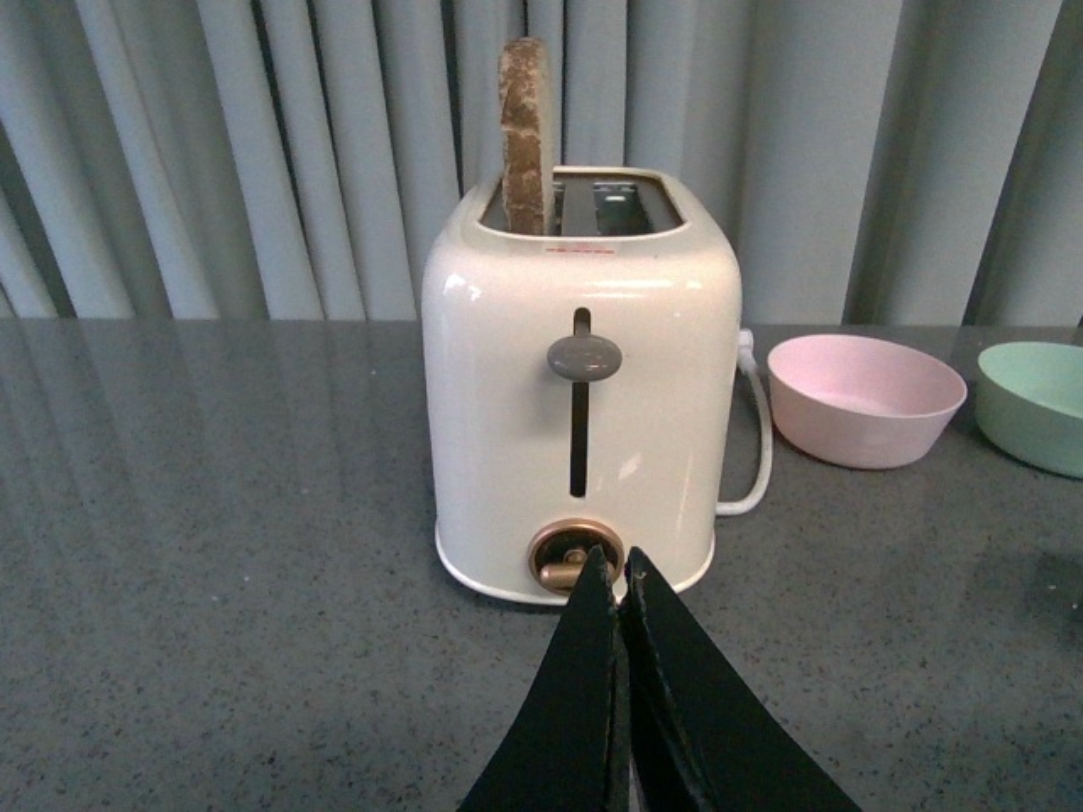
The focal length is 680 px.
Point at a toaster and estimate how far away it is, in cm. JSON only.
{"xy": [581, 345], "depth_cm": 21.4}
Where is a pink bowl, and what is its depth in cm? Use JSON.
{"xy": [885, 401], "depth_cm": 46.1}
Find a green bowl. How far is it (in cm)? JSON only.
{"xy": [1028, 379], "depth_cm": 46.8}
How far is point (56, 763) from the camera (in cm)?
24.2
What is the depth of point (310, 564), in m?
0.334
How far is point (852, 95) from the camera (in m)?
0.511
